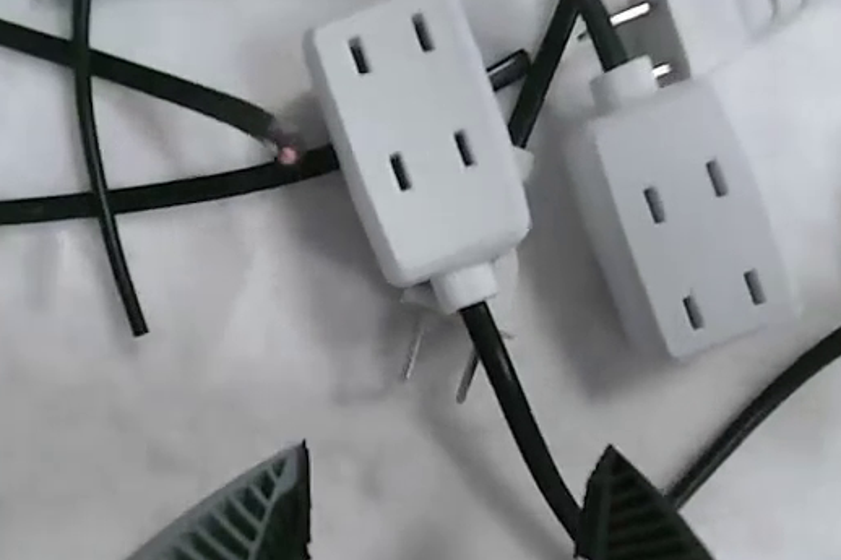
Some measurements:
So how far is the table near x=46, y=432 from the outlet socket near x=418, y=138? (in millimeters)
Estimated: 99 mm.

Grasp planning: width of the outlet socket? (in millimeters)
It's about 30 mm across.

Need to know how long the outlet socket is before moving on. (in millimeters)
It's 50 mm long.

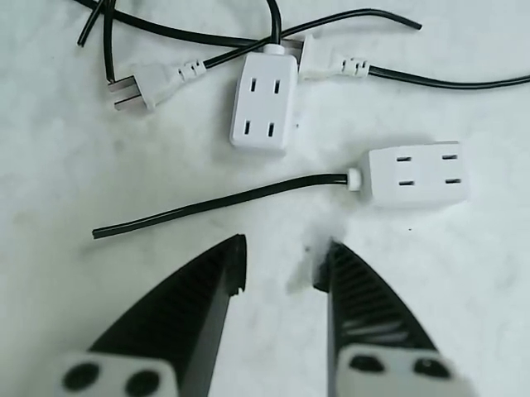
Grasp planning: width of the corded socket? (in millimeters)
It's about 29 mm across.

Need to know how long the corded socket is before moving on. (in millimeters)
It's 53 mm long.

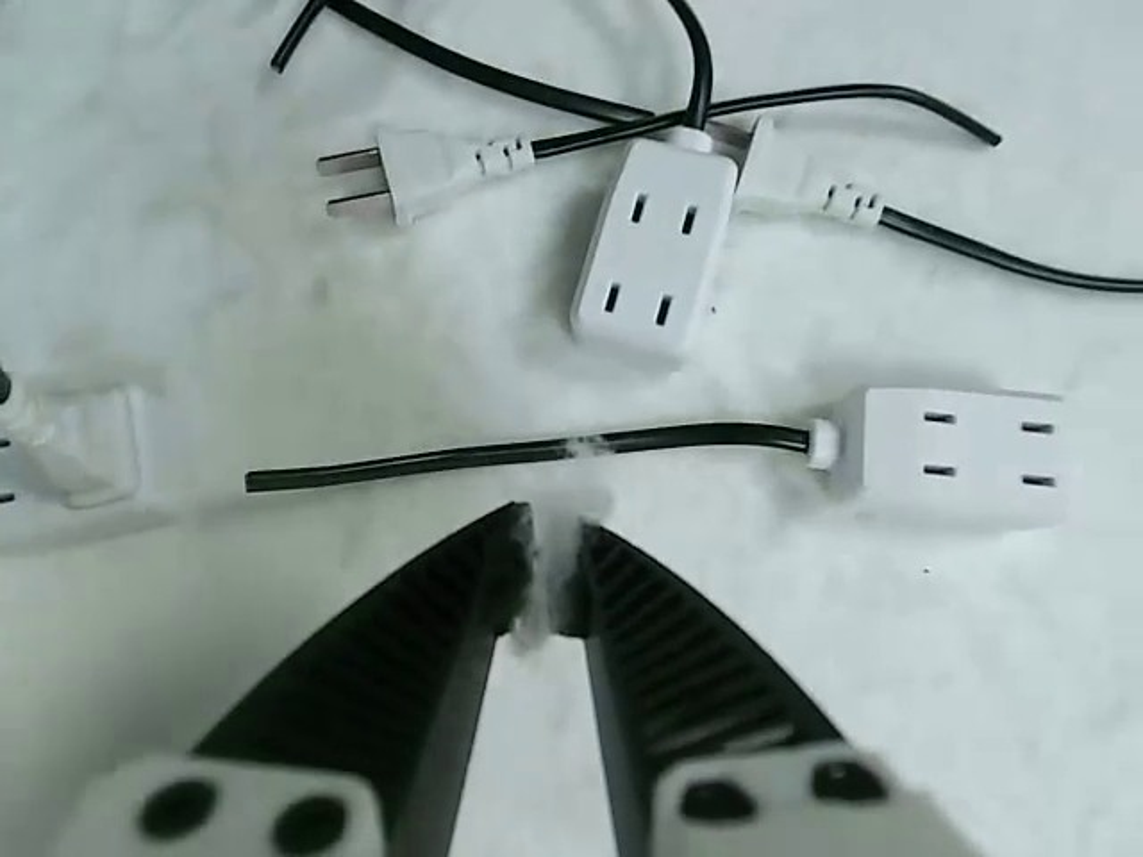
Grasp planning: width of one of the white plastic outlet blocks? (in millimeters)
It's about 28 mm across.

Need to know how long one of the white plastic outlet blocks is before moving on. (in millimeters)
It's 49 mm long.

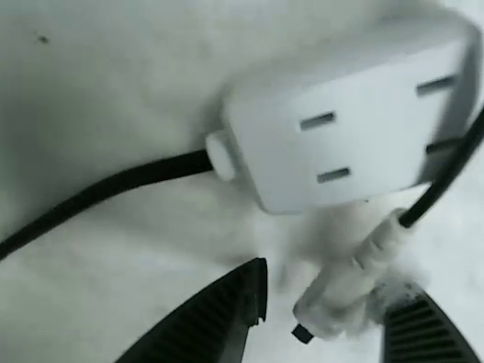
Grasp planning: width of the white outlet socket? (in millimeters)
It's about 32 mm across.

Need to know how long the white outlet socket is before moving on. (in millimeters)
It's 56 mm long.

